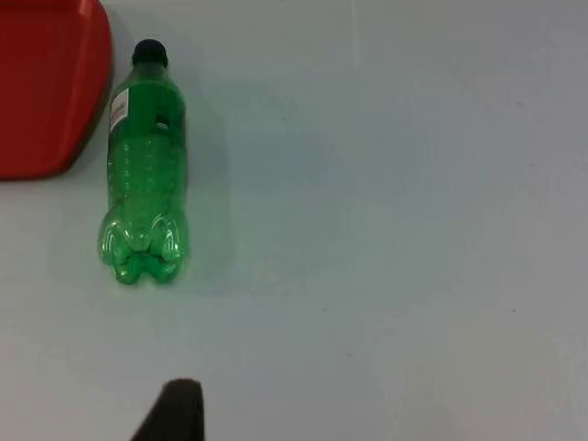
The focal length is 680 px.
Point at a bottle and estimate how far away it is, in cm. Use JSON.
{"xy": [143, 231], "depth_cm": 45.0}
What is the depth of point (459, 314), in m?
0.459
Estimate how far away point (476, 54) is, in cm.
64.0
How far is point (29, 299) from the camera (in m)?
0.476
